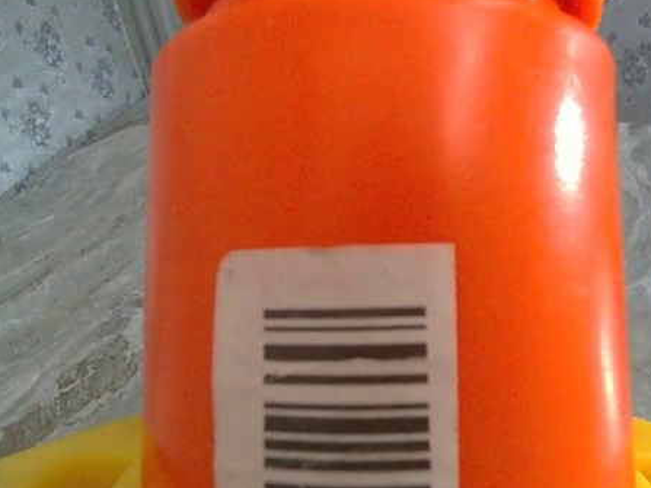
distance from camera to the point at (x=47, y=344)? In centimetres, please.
41.4 centimetres
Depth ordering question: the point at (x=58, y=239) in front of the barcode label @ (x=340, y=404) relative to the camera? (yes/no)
no
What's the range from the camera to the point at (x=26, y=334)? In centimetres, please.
42.5 centimetres
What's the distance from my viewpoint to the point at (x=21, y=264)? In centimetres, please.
49.0 centimetres
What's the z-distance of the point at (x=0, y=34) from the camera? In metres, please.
0.574 metres
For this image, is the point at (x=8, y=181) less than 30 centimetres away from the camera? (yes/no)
no
